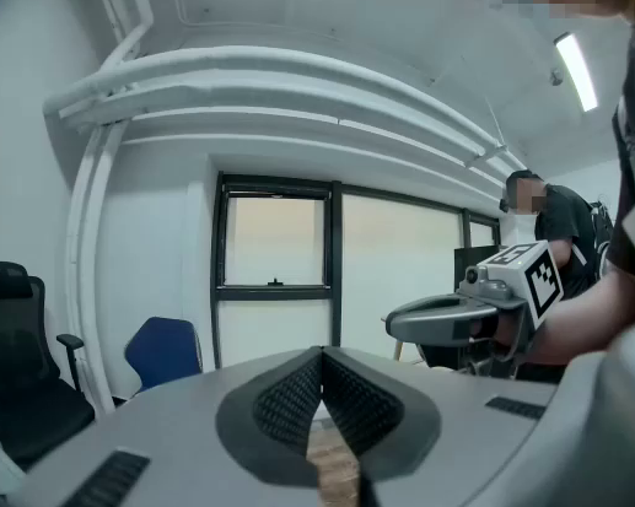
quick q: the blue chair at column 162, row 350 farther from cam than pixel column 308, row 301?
no
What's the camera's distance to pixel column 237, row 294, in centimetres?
It's roughly 125.1 cm from the lens.
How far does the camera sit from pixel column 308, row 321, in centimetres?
Maybe 139.8 cm.
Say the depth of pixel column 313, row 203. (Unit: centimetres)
About 149.2 cm from the camera.
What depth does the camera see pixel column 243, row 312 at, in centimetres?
Around 128.8 cm.
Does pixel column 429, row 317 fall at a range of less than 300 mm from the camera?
yes
